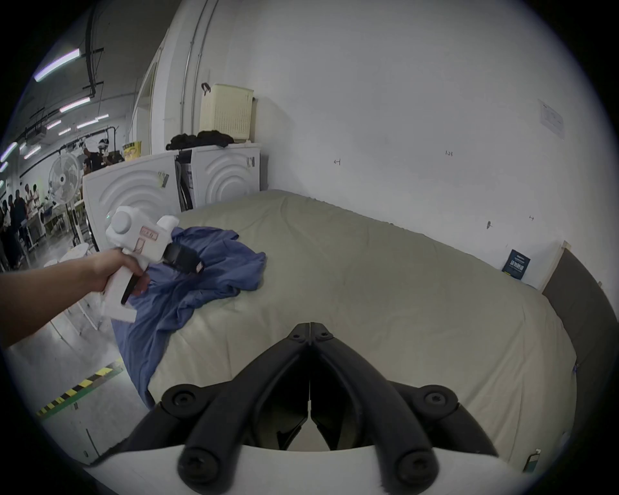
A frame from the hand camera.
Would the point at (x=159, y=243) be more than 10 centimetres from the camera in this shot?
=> Yes
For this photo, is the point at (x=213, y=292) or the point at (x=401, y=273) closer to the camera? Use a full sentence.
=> The point at (x=213, y=292) and the point at (x=401, y=273) differ in depth, and the closer of them is the point at (x=213, y=292).
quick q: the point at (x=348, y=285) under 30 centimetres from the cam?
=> No
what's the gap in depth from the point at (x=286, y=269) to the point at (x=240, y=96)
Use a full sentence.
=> The range offset of the point at (x=240, y=96) beyond the point at (x=286, y=269) is 54 centimetres.
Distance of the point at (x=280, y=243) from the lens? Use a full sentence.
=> Looking through the camera, the point at (x=280, y=243) is about 62 centimetres away.
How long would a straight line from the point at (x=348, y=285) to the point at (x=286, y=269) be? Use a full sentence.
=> The straight-line distance between the point at (x=348, y=285) and the point at (x=286, y=269) is 18 centimetres.
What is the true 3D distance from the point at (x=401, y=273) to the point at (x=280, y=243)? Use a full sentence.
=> The vector from the point at (x=401, y=273) to the point at (x=280, y=243) has a length of 42 centimetres.
